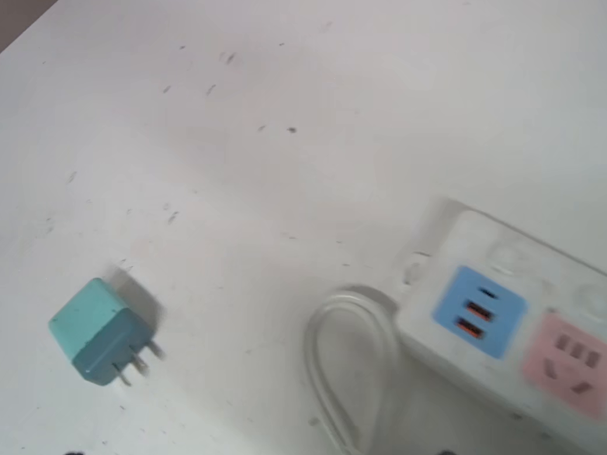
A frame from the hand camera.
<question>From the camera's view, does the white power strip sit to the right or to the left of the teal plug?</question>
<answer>Right</answer>
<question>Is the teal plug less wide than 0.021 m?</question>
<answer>Nope</answer>
